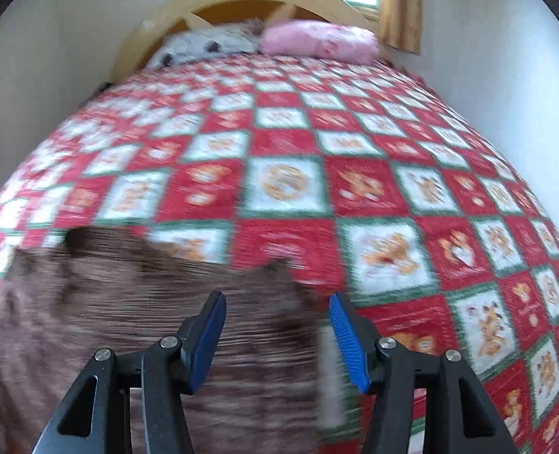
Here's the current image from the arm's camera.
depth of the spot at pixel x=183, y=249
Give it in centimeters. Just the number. 20.2
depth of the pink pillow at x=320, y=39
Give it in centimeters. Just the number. 82.6
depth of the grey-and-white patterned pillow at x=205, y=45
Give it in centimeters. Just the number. 90.7
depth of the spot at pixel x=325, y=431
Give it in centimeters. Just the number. 10.3
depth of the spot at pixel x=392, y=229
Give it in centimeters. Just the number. 22.0
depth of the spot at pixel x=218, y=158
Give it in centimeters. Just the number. 29.3
